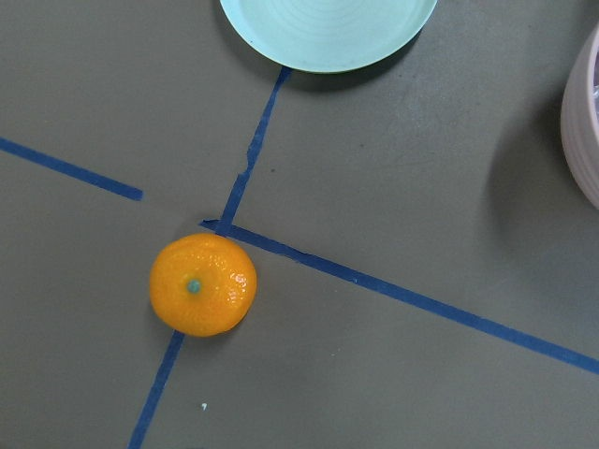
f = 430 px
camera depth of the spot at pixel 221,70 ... 36.4 centimetres.
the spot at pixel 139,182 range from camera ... 35.5 centimetres.
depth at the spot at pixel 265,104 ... 35.9 centimetres.
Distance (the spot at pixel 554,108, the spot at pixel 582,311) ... 16.0 centimetres.
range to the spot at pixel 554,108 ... 34.8 centimetres.
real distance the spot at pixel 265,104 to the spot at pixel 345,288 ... 16.4 centimetres.
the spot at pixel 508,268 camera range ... 33.4 centimetres.
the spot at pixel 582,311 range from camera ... 32.8 centimetres.
